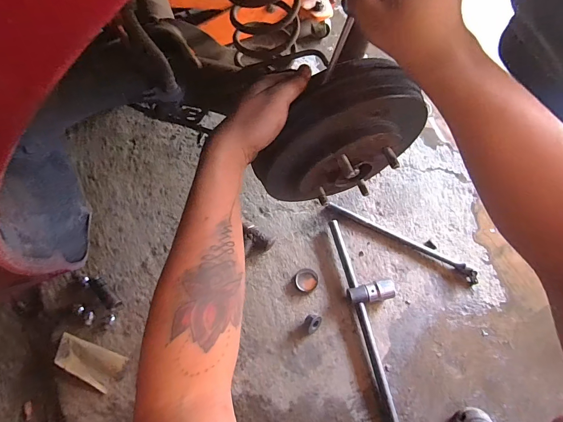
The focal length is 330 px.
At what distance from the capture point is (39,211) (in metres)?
0.408

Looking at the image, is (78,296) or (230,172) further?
(78,296)

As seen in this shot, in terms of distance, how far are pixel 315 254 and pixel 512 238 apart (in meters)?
0.480

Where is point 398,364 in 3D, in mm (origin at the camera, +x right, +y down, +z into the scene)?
(240, 317, 680)

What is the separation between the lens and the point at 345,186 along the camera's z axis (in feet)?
1.531

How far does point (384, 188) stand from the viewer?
2.712ft

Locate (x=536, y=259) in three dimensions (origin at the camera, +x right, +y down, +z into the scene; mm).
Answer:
(223, 42, 289)

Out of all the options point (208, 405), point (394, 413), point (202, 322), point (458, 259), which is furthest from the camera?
point (458, 259)

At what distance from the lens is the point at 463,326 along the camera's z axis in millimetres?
718

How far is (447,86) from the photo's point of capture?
25.1 centimetres

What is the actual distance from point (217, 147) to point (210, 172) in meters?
0.026

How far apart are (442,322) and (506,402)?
183 millimetres

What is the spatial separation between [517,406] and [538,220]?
0.596 meters

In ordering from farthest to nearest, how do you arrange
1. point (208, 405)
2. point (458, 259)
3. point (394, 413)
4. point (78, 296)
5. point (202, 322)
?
point (458, 259) → point (78, 296) → point (394, 413) → point (202, 322) → point (208, 405)

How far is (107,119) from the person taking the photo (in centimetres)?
86.2

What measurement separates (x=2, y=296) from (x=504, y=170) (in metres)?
0.897

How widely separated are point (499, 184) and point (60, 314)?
80.2 cm

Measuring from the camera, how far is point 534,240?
0.940ft

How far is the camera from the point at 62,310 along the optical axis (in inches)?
27.22

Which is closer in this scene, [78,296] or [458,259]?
[78,296]

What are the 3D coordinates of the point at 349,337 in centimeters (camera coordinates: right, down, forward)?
(14.2, 26.5, 69.2)

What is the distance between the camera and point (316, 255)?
0.755 m

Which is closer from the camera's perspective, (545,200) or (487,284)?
(545,200)
